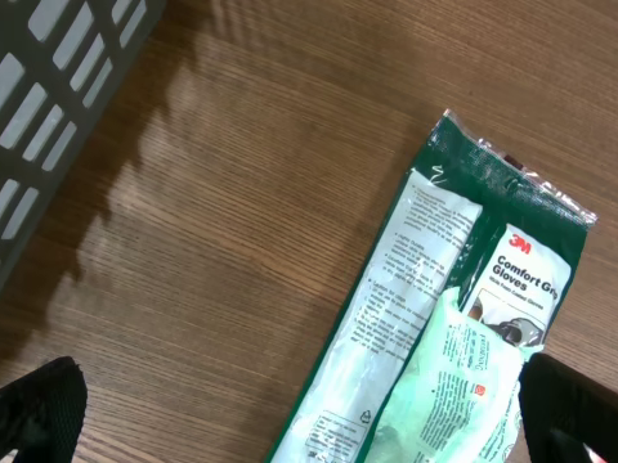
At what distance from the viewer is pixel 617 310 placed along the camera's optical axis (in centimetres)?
29.6

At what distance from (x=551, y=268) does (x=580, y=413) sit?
23.3 cm

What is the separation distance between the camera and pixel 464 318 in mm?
262

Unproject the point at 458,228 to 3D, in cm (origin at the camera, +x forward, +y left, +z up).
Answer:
(26.9, -9.6, 0.2)

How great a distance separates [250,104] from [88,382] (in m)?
0.194

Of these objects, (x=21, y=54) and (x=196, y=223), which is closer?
(x=21, y=54)

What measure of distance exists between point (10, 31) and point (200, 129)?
0.137 meters

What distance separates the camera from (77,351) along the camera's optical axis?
238 mm

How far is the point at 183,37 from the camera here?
0.266 metres

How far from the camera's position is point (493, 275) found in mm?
269

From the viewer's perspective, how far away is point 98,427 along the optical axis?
23.5 centimetres

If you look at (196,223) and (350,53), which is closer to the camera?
(196,223)

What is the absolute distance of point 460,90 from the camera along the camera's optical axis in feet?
0.965

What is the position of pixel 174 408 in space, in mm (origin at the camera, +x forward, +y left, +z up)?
(243, 79, -104)

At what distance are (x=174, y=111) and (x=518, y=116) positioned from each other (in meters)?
0.237

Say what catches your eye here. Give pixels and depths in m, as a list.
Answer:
- green glove packet (457, 322): 0.261 m

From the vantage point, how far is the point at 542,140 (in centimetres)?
30.1

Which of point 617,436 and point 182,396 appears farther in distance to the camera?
point 182,396
